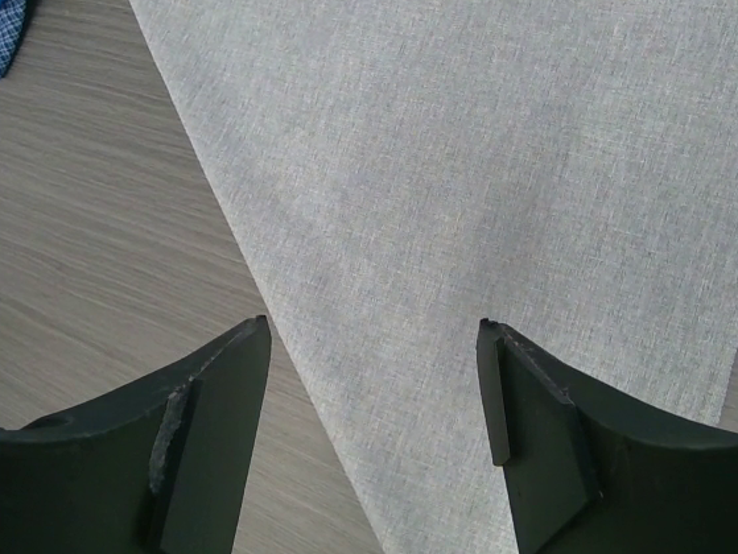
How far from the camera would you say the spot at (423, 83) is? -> 313 mm
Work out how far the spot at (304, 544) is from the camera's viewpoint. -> 330 mm
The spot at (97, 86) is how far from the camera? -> 418 mm
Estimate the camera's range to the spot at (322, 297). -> 329 mm
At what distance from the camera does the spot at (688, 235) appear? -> 257 mm
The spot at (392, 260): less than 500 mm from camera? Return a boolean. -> true
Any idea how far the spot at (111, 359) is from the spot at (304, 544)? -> 200 mm
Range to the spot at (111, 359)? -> 397 mm
